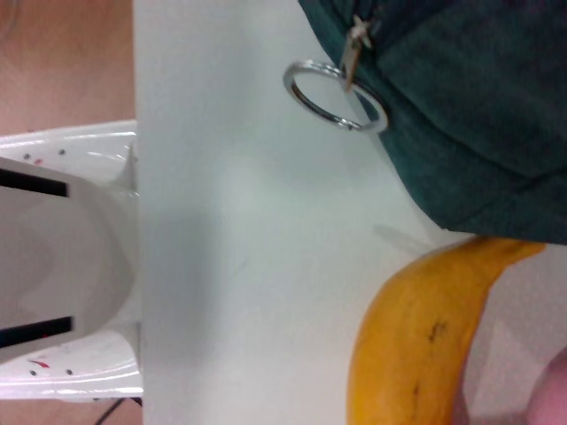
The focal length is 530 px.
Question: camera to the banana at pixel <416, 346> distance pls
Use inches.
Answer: Approximately 7.4 in

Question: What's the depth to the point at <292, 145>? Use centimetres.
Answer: Approximately 22.6 cm

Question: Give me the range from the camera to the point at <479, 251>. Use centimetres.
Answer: Approximately 19.9 cm

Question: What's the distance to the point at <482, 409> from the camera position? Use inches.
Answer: Approximately 8.3 in

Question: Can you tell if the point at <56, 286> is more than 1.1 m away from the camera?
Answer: No

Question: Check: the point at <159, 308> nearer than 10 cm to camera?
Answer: No

